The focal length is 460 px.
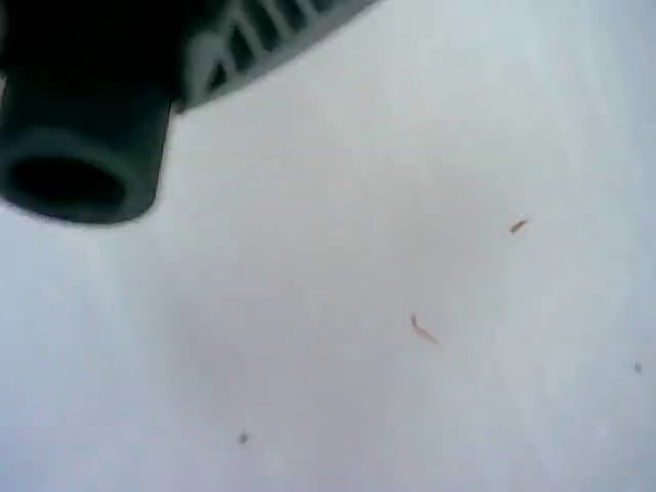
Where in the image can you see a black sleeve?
(81, 154)

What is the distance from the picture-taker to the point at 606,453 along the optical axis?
211 millimetres

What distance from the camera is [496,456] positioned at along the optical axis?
0.739ft

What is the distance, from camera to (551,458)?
218mm

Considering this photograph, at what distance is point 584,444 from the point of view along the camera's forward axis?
0.213 metres
